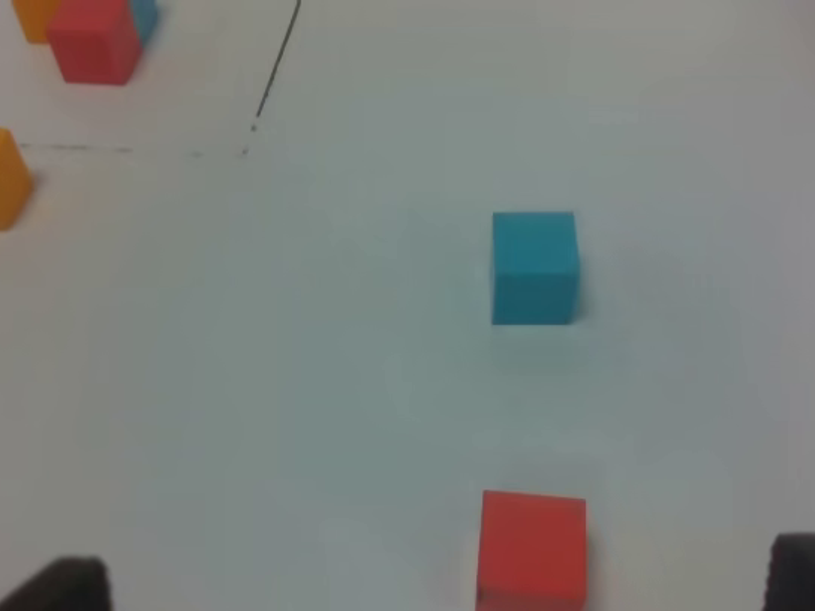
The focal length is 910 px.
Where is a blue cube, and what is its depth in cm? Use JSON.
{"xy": [535, 243], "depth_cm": 43.4}
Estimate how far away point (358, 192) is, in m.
0.51
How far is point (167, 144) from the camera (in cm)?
52.7
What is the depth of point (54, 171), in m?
0.51
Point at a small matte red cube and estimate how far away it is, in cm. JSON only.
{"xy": [532, 565], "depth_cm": 33.2}
